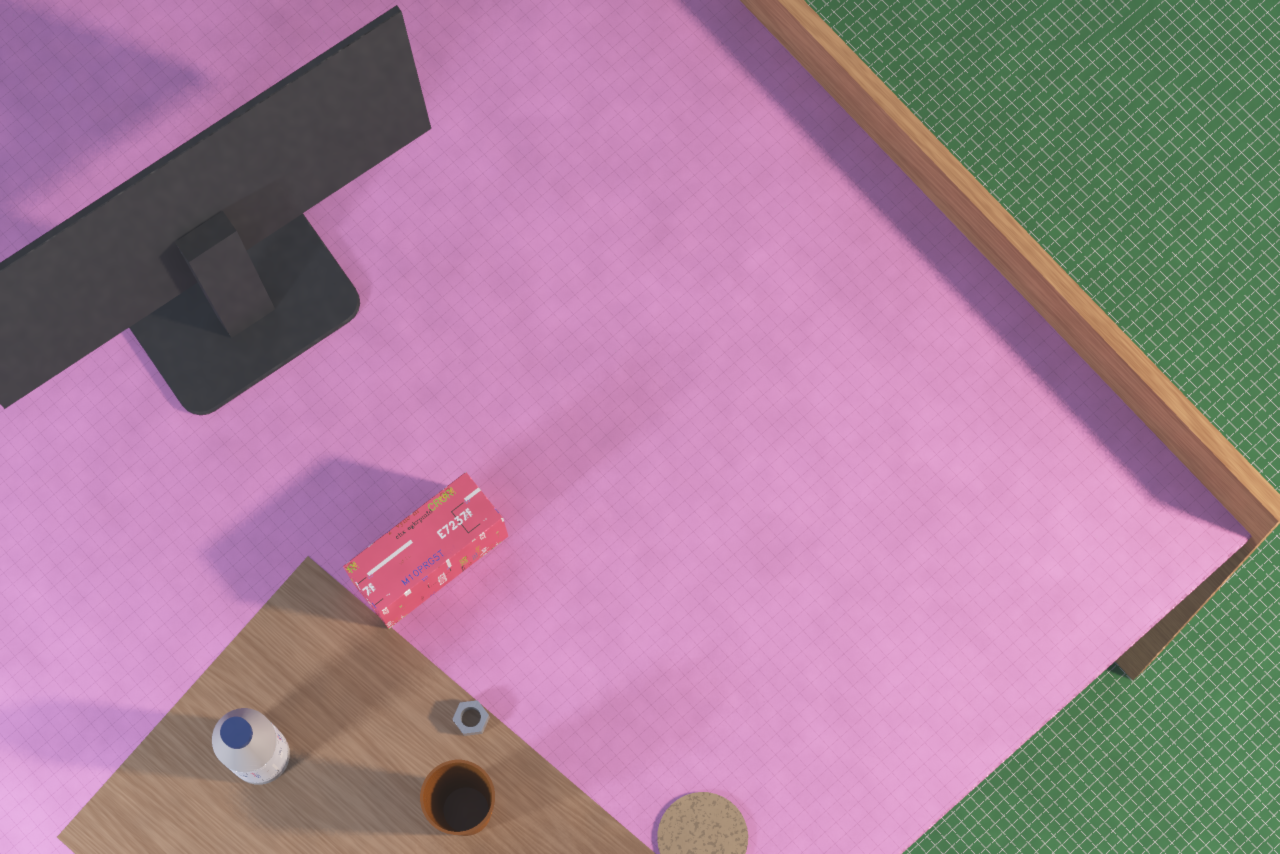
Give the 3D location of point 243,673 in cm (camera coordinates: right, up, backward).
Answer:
(-40.7, -25.3, -302.4)

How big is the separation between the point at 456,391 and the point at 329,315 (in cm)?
15.7

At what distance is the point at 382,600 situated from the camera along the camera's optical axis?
294.7cm

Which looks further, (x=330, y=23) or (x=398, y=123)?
(x=330, y=23)

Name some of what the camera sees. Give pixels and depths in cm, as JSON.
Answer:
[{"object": "nut", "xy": [463, 709], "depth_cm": 299.4}, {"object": "box", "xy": [427, 550], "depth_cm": 295.8}]

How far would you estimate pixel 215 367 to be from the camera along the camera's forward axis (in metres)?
3.094

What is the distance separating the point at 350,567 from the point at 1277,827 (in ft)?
4.904

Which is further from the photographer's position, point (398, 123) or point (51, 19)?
point (51, 19)

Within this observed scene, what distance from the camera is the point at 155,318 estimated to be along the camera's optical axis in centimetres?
310.8

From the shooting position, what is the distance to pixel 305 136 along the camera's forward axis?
9.262 feet

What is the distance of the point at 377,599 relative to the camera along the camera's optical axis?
294.7 centimetres

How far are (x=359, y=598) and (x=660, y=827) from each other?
390mm

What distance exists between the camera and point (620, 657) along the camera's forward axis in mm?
3022

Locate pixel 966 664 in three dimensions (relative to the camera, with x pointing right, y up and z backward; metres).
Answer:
(0.334, -0.243, -3.014)

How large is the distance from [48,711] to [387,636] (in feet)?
1.164

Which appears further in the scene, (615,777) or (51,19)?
(51,19)

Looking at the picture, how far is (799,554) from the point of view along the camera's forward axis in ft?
9.988

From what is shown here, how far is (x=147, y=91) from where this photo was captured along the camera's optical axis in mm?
3180
